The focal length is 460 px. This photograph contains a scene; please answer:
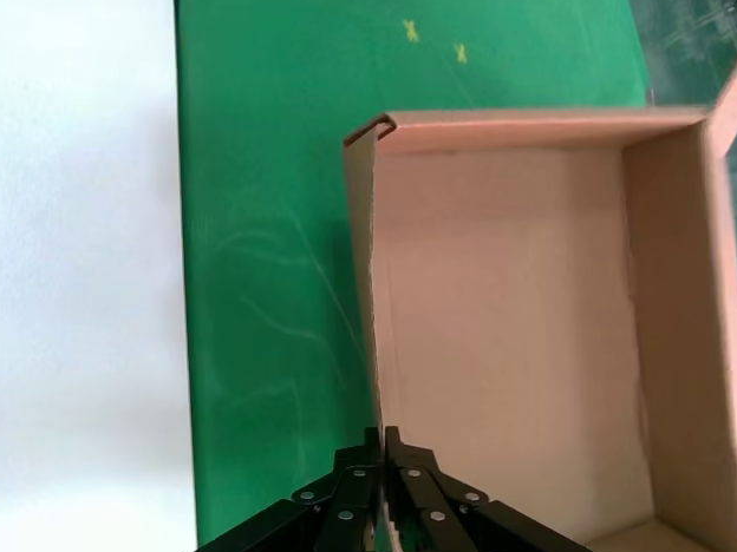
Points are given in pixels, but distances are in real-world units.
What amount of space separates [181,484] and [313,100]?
0.684ft

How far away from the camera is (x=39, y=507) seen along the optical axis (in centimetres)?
15.7

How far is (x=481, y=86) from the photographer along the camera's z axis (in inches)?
14.61

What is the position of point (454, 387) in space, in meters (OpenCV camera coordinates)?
(0.043, 0.056, 0.234)

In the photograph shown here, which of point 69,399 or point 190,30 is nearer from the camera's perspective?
point 69,399

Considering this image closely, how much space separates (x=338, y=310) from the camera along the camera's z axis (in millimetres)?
247

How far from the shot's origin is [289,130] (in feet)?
0.835

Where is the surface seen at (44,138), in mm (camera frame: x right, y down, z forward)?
(-129, -55, 183)

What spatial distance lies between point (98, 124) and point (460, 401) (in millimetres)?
210

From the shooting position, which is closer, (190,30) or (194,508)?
(194,508)

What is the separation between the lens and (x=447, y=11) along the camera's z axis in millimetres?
367

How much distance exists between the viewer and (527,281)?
24.9 centimetres

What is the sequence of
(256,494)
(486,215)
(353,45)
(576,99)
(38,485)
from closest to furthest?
1. (38,485)
2. (256,494)
3. (486,215)
4. (353,45)
5. (576,99)

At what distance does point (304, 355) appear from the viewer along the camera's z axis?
22.9cm

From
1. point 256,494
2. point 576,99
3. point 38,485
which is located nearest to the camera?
point 38,485

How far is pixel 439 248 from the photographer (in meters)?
0.233

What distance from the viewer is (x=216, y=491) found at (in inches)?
7.53

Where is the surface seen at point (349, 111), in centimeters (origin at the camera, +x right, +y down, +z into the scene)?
(-1.2, -10.0, 28.3)

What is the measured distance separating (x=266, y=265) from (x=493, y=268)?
11.6cm

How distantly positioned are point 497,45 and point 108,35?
1.028ft

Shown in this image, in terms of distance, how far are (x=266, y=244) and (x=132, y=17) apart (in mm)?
124

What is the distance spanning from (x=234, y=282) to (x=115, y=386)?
0.216ft

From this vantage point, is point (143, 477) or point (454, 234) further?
point (454, 234)
